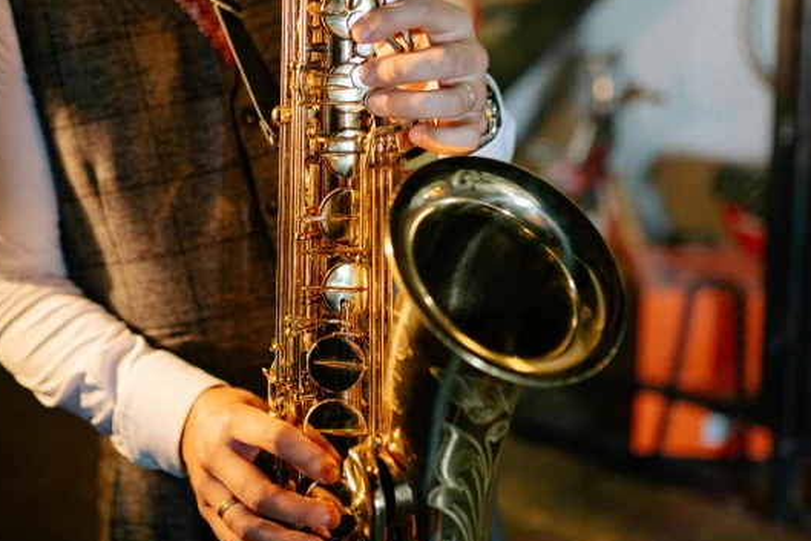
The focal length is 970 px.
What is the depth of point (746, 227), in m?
3.404
